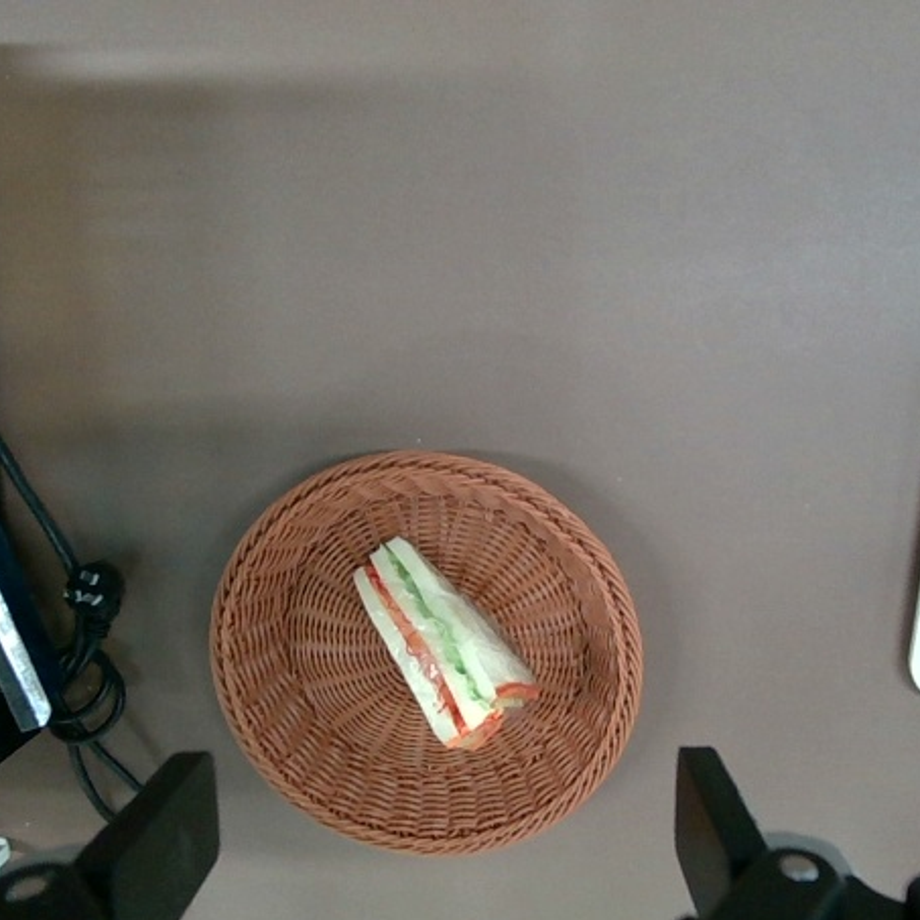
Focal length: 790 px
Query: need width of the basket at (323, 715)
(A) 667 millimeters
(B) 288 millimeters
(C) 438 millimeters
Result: B
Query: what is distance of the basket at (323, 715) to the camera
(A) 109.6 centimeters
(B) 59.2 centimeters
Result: B
